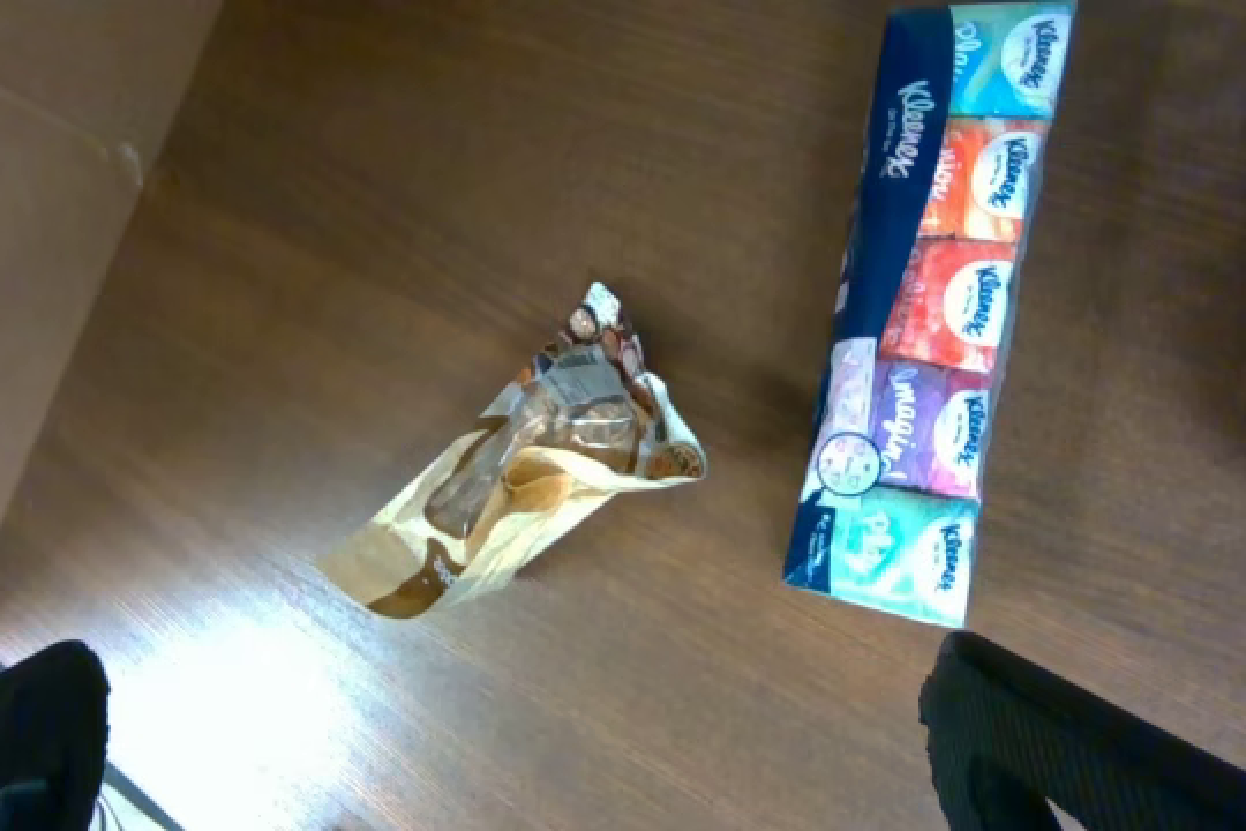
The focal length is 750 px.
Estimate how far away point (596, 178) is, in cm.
43.4
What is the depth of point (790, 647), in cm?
37.4
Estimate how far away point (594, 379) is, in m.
0.388
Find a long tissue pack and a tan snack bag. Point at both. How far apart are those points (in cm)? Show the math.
Long tissue pack: at (972, 61), depth ≈ 31.8 cm
Tan snack bag: at (582, 437), depth ≈ 37.2 cm
Offset across the image ≈ 23.2 cm
Depth offset = 37.2 - 31.8 = 5.4 cm
Distance = sqrt(offset across the image^2 + depth offset^2) = sqrt(23.2^2 + 5.4^2) = 23.8 cm
